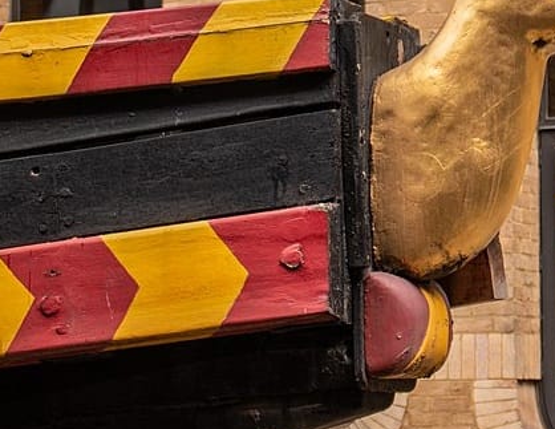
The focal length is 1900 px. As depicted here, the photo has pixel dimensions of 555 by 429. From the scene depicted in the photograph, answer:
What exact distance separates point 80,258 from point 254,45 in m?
0.54

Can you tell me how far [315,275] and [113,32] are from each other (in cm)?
64

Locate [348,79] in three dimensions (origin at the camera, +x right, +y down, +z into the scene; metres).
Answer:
(0.14, -0.27, 3.74)

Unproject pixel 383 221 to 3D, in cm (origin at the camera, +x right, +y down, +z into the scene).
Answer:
(21, 1, 377)

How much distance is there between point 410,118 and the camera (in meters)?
3.81

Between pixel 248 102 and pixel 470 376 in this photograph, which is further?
pixel 470 376

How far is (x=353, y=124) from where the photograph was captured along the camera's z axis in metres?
3.75

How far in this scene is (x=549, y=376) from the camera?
31.8ft

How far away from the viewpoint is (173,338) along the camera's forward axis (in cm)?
368

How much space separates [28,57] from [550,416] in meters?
6.31

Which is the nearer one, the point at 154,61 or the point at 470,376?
the point at 154,61

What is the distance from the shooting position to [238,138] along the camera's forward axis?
12.3 ft

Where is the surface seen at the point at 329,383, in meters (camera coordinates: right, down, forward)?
(0.10, 0.34, 3.79)

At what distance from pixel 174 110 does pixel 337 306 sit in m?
0.51

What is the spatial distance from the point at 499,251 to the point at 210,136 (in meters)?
0.80

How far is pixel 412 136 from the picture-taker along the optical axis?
3.80m

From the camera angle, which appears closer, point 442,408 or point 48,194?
point 48,194

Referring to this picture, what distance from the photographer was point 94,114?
12.5ft

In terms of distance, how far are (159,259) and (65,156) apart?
31 centimetres

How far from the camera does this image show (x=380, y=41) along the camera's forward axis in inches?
153

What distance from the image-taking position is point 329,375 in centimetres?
378
